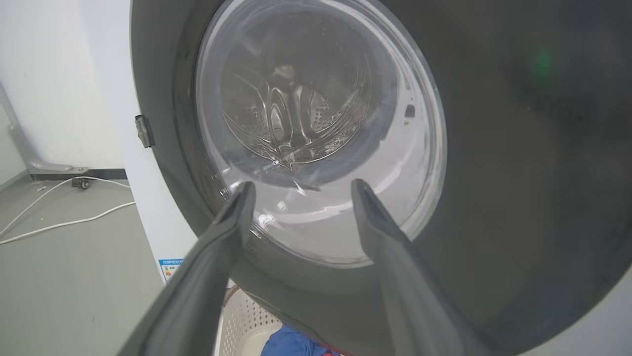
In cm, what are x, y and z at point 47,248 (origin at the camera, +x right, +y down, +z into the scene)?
(-78.7, 22.7, 67.1)

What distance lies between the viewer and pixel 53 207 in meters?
0.820

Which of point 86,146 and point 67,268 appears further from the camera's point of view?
point 86,146

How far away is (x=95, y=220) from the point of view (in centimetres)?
79.0

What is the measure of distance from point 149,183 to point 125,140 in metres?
0.084

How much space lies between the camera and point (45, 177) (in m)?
0.915

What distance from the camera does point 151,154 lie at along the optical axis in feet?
1.276

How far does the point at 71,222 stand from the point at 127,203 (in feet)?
0.547

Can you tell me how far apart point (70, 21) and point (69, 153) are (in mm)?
490

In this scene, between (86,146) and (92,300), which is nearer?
(92,300)

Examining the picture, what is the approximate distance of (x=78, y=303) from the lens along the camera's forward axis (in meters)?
0.548

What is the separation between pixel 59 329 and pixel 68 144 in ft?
2.326

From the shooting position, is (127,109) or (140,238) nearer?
(127,109)

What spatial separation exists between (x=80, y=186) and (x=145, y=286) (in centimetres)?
61.6

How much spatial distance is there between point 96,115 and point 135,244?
0.517 m

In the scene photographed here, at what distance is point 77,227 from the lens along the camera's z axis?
29.84 inches

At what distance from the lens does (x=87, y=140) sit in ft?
2.933

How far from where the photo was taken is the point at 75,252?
0.670m

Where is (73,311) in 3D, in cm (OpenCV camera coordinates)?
(-56.1, 32.5, 52.9)

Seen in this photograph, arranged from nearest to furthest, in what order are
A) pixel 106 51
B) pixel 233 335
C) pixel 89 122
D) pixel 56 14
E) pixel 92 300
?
pixel 106 51 < pixel 233 335 < pixel 92 300 < pixel 56 14 < pixel 89 122

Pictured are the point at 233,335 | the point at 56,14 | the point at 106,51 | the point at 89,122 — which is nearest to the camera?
the point at 106,51

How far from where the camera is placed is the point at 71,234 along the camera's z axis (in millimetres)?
731

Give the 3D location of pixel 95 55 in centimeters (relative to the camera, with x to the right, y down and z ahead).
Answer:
(-29.6, -15.8, 31.3)
